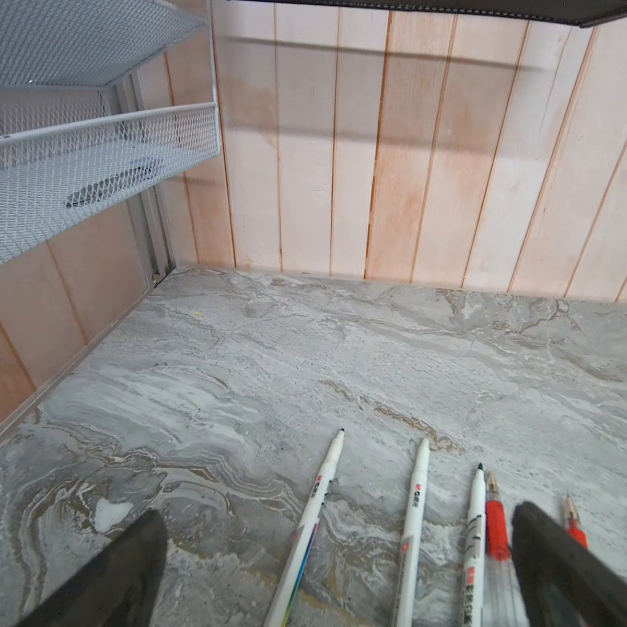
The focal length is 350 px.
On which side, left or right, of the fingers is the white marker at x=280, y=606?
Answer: Left
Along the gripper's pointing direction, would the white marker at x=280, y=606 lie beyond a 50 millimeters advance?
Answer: No
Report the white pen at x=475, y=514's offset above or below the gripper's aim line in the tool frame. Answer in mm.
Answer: Down by 104 millimeters
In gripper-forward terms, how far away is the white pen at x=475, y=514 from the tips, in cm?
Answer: Roughly 7.6 centimeters
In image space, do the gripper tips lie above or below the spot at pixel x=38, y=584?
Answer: Above
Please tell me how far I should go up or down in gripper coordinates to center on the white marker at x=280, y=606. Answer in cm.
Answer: Down by 10.4 centimeters
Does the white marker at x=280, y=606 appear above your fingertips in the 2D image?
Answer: No
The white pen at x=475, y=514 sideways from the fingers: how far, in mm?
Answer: Right by 81 millimeters
